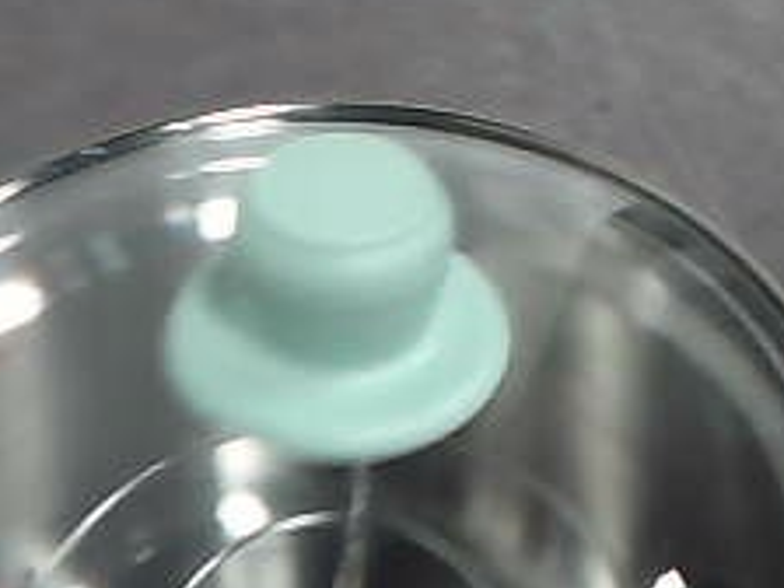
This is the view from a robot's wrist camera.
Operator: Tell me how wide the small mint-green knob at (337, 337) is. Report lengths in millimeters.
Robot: ~42 millimeters
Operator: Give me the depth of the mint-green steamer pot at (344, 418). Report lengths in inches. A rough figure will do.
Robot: ~8 inches
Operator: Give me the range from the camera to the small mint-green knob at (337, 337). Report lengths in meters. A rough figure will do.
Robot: ~0.21 meters
